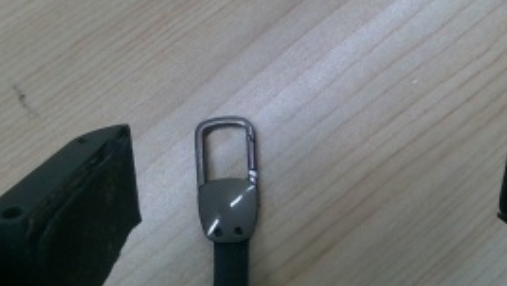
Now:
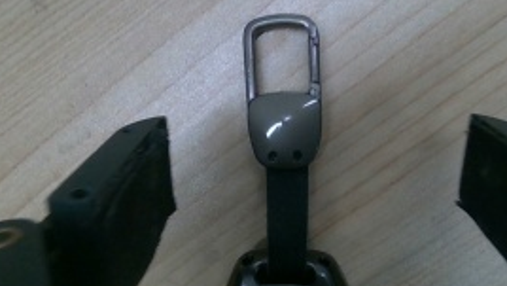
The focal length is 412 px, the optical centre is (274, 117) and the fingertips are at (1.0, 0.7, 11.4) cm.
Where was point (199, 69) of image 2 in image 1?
[161, 161]
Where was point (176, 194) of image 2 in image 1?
[139, 270]
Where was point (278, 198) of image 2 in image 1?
[222, 268]
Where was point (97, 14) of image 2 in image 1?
[79, 119]
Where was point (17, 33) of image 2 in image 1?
[13, 136]
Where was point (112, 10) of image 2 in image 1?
[92, 116]
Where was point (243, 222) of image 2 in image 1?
out of view
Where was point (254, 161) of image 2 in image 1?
[204, 238]
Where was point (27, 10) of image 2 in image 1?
[22, 117]
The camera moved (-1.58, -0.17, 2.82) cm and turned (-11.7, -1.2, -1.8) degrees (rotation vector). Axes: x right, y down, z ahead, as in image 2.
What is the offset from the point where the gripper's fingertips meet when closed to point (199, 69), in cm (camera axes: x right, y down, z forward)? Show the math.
In image 1: (161, 161)
Lens distortion: small
Corrected for the turn = (161, 161) rotated by (11.7, 1.2, 1.8) degrees = (170, 73)
Parallax in x = 170 - 199 = -29 px
Pixels from centre = 170 - 274 = -104 px
Depth = (focal length * move right - pixels from centre * move ahead) / parallax = (412 * (-1.58) - (-104) * 2.82) / (-29) = (-650.96 - (-293.28)) / (-29) = -357.68 / (-29) = 12.3 cm
Right of the camera = (x - centre x) * depth / focal length = (199 - 274) * 12.3 / 412 = -2.2 cm
Down from the camera = (y - centre y) * depth / focal length = (69 - 117) * 12.3 / 412 = -1.4 cm
Offset = (right, down, depth) - fingertips = (-2.2, -1.4, 12.3) - (1.0, 0.7, 11.4) = (-3.2, -2.1, 0.9) cm
Is that point where the fingertips would close? no
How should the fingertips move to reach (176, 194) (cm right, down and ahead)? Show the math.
In image 1: (139, 270)
Lens distortion: small
Corrected for the turn = (139, 270) rotated by (11.7, 1.2, 1.8) degrees = (152, 175)
Parallax in x = 152 - 176 = -24 px
Pixels from centre = 152 - 274 = -122 px
Depth = (focal length * move right - pixels from centre * move ahead) / parallax = (412 * (-1.58) - (-122) * 2.82) / (-24) = (-650.96 - (-344.04)) / (-24) = -306.92 / (-24) = 12.8 cm
Right of the camera = (x - centre x) * depth / focal length = (176 - 274) * 12.8 / 412 = -3.0 cm
Down from the camera = (y - centre y) * depth / focal length = (194 - 117) * 12.8 / 412 = 2.4 cm
Offset = (right, down, depth) - fingertips = (-3.0, 2.4, 12.8) - (1.0, 0.7, 11.4) = (-4.0, 1.7, 1.4) cm
Is that point where the fingertips would close? no
